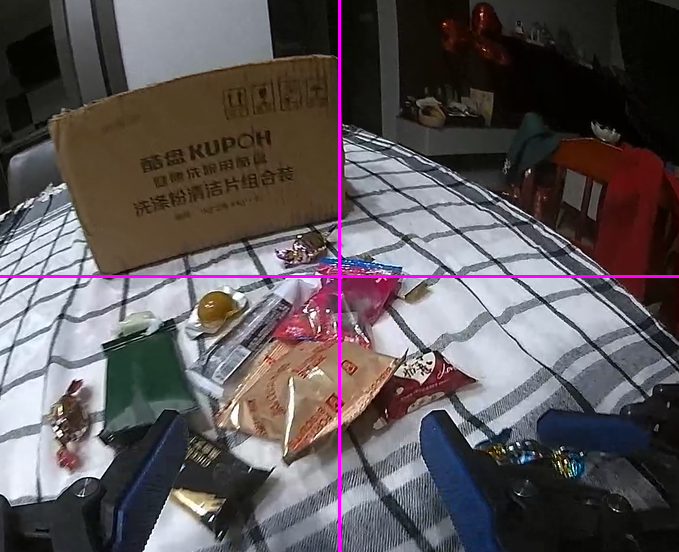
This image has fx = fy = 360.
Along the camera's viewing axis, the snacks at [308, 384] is 143 millimeters out.
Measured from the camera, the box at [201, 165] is 260 millimeters away.
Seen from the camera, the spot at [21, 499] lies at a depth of 110 millimeters.
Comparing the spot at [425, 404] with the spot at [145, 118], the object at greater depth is the spot at [145, 118].
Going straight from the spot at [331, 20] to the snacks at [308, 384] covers 3752 millimeters.
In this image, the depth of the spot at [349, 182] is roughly 425 millimeters.
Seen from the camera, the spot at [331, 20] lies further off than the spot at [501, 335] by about 2692 millimeters.
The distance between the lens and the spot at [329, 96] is 269 millimeters.
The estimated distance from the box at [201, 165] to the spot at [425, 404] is 231 millimeters.
